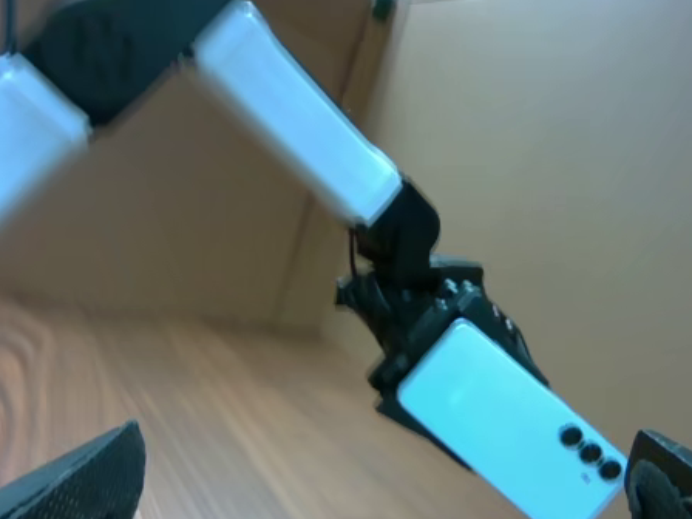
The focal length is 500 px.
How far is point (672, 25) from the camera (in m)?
0.674
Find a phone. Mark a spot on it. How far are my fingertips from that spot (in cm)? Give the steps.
Where the fingertips would meet: pixel (386, 453), depth ≈ 9.5 cm
Phone: pixel (473, 396), depth ≈ 33.6 cm
Forward = object depth − fingertip depth = 33.6 − 9.5 = 24.1 cm
Right of the fingertips ≈ 5.8 cm
Down from the fingertips ≈ 5.0 cm
Straight-line distance = √(forward² + right² + down²) = √(24.1² + 5.8² + 5.0²) = 25.3 cm
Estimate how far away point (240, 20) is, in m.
0.316
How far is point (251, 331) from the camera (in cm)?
103.3
